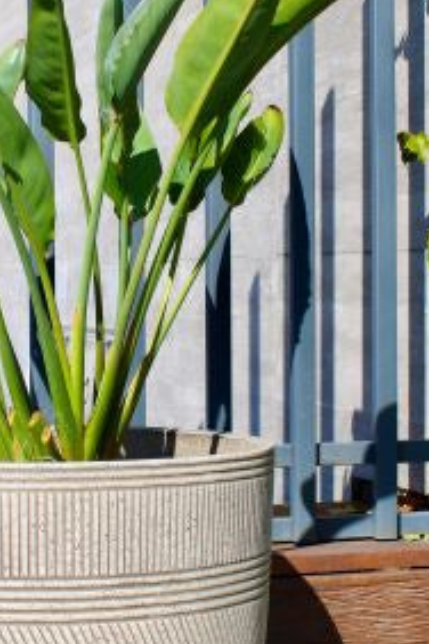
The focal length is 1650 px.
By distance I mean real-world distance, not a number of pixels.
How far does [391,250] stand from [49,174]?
79cm

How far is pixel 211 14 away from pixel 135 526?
0.68 m

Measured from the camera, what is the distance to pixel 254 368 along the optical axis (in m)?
3.87

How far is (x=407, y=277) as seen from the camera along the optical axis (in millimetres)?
3223

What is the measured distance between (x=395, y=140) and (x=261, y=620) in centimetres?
112

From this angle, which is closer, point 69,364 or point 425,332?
point 69,364

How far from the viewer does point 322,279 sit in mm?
3509

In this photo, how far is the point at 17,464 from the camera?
2.14 meters

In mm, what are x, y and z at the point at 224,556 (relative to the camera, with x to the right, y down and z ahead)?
(14, 314, 2229)

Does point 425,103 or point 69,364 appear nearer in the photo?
point 69,364

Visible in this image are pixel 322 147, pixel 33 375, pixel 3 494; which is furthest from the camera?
pixel 322 147

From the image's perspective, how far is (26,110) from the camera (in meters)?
3.02

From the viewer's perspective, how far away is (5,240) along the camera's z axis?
6.35m

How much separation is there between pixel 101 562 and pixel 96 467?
0.12 m

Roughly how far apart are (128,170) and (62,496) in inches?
25.5

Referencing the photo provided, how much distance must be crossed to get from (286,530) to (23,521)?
0.92 metres

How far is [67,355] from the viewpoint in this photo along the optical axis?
2407mm

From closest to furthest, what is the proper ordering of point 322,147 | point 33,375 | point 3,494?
point 3,494 → point 33,375 → point 322,147

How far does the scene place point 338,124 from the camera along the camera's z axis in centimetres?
341

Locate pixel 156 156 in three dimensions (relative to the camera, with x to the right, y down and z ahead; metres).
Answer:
(-0.09, -0.26, 2.60)

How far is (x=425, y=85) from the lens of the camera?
10.3ft

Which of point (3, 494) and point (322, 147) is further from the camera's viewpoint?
point (322, 147)

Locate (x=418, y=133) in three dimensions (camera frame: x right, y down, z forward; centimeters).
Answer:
(38, -35, 313)
